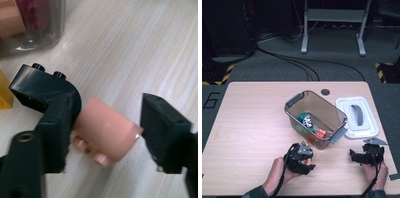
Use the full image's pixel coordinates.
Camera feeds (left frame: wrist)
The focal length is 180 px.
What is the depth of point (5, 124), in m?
0.134
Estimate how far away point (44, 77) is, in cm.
11.7
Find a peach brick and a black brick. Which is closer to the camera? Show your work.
Peach brick: pixel (106, 131), depth: about 9.3 cm
Black brick: pixel (39, 88), depth: about 11.4 cm
Depths: 9.3 < 11.4
Closer to the camera: peach brick
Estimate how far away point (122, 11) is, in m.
0.184
